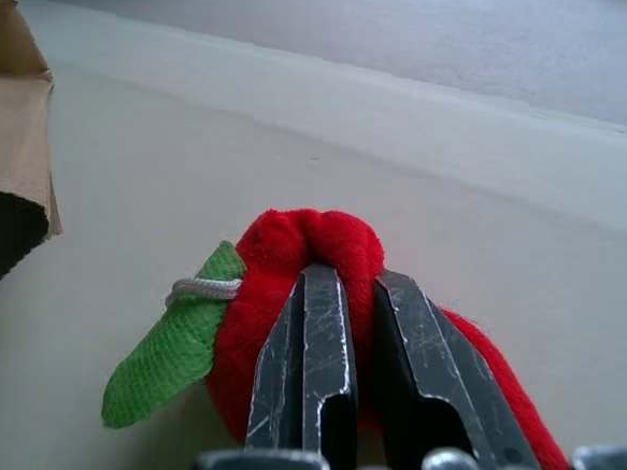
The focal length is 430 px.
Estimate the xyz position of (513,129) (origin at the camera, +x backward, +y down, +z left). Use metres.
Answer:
(-0.146, -0.037, -0.070)

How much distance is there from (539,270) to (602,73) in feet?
0.317

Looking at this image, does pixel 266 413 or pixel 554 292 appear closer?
pixel 266 413

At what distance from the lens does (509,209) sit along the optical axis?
12.7cm

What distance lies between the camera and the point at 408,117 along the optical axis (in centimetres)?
15.5

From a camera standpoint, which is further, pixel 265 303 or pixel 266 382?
pixel 265 303

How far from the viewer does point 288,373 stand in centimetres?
6.4

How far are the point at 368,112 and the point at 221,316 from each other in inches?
3.90

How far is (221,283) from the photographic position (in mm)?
99

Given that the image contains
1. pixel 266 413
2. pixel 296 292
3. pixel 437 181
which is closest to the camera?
pixel 266 413

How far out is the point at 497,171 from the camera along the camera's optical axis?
13.6 centimetres

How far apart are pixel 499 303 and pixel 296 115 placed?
98 mm

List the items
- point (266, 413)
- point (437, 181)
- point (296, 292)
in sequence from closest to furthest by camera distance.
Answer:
point (266, 413) < point (296, 292) < point (437, 181)

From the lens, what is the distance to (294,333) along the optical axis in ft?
0.230

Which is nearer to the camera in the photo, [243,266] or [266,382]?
[266,382]

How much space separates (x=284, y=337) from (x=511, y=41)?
0.550 ft

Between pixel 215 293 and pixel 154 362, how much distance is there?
0.020 m

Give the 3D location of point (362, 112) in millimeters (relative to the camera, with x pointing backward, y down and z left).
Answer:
(-160, -46, -19)

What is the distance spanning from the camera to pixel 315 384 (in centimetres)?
6.0

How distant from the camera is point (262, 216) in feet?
0.367

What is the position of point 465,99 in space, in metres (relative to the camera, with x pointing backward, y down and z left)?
(-0.158, -0.051, -0.057)

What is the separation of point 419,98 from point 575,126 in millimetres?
55

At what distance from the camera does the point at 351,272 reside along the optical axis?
8.9cm
